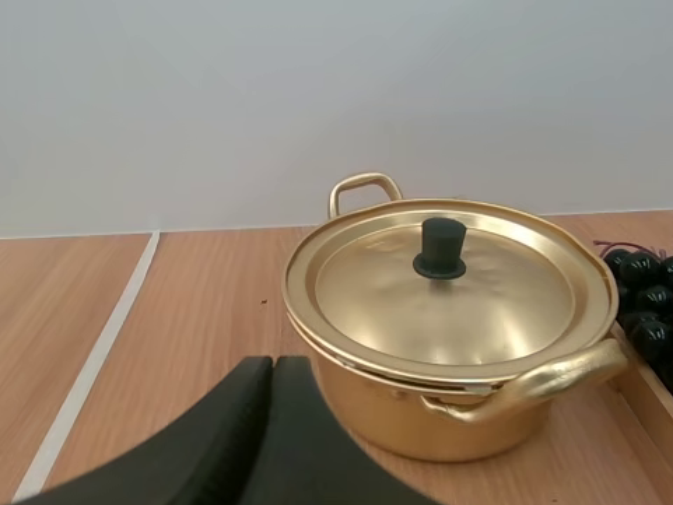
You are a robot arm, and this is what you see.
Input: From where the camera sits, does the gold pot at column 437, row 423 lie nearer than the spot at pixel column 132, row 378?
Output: yes
